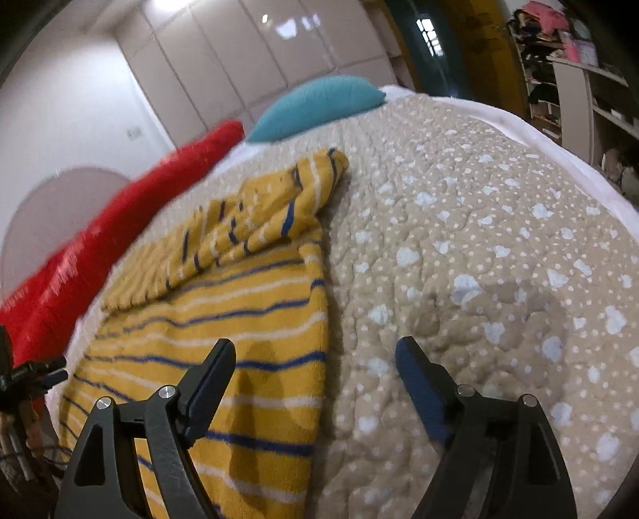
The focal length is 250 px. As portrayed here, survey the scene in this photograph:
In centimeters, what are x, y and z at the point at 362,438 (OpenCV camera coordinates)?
(1.9, 6.5, 8.1)

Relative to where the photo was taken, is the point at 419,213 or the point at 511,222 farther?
the point at 419,213

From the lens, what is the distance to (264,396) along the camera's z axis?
108 mm

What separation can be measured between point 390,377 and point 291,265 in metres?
0.100

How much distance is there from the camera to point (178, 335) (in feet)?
0.562

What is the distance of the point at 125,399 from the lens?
0.142 m

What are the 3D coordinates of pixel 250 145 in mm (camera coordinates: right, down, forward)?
(-269, -539, 898)

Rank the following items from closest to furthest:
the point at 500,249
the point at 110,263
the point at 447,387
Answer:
the point at 447,387
the point at 500,249
the point at 110,263

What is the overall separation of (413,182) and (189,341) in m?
0.224

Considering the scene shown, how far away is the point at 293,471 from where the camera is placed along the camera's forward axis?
0.253ft

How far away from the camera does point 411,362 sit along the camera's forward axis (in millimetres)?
84

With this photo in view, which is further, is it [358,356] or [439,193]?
[439,193]

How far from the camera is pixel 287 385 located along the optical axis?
10.7 centimetres

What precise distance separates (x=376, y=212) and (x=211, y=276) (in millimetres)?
154

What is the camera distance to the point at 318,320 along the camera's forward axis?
0.409 feet

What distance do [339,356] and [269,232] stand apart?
0.114m

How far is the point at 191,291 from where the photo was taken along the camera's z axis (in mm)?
210

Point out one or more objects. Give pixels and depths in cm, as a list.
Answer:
- garment [224,331]: 15.2 cm
